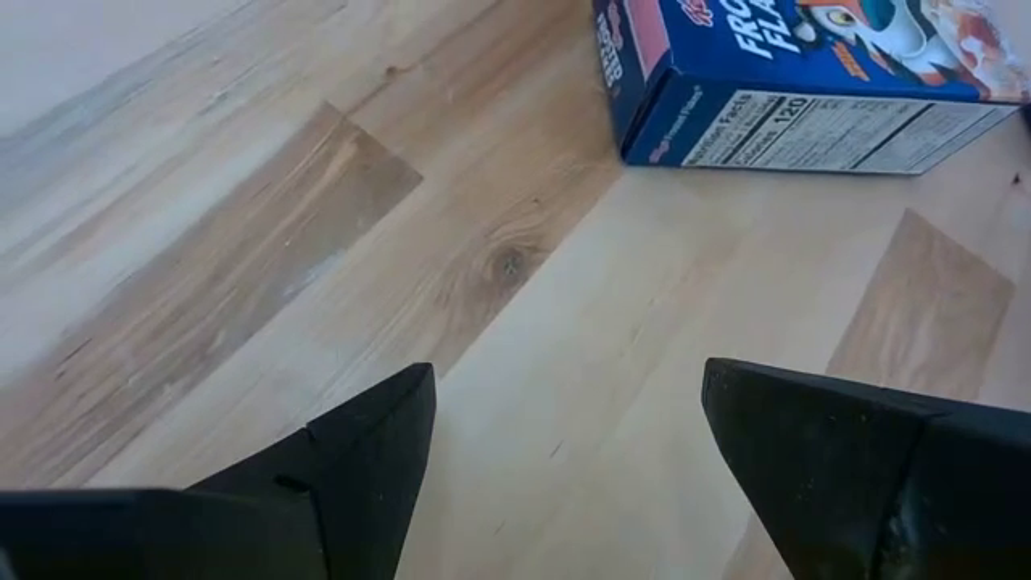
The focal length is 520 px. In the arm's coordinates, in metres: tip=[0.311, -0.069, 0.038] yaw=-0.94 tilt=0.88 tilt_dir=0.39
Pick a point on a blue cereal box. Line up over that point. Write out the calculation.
Blue cereal box: at (790, 86)
Going straight down, the gripper lands at: (525, 423)
Gap right in the picture ≈ 0.060 m
Gap up in the picture ≈ 0.084 m
Picture right, in the arm's axes = (cos(yaw), sin(yaw)) = (cos(-0.94), sin(-0.94)) = (0.590, -0.808)
Picture up, in the arm's axes = (-sin(yaw), cos(yaw)) = (0.808, 0.590)
Move = gap right * picture right + gap up * picture up = 0.060 * (0.590, -0.808) + 0.084 * (0.808, 0.590) = (0.103, 0.001) m
Target = tip + move = (0.311, -0.069) + (0.103, 0.001) = (0.414, -0.068) m
Distance to move = sqrt(0.103^2 + 0.001^2) = 0.103 m
Lined up to begin with (within 0.02 m)? 0.103 >= 0.02, so no
